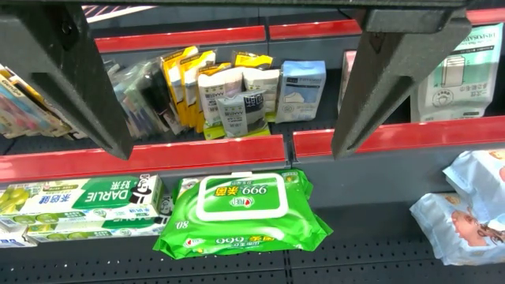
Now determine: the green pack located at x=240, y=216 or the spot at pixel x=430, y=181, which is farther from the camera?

The spot at pixel x=430, y=181

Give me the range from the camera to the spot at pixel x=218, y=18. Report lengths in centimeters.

Roughly 95.1 centimeters

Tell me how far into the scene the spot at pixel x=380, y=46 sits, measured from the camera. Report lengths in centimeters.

Roughly 8.2 centimeters

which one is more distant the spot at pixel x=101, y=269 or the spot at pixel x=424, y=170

The spot at pixel x=101, y=269

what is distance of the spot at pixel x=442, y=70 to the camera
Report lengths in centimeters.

Roughly 70.2 centimeters

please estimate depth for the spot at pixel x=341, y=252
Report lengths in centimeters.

Roughly 58.6 centimeters

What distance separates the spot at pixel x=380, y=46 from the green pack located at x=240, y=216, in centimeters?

Roughly 27.4 centimeters

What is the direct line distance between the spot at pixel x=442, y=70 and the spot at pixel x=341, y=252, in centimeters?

Roughly 54.8 centimeters

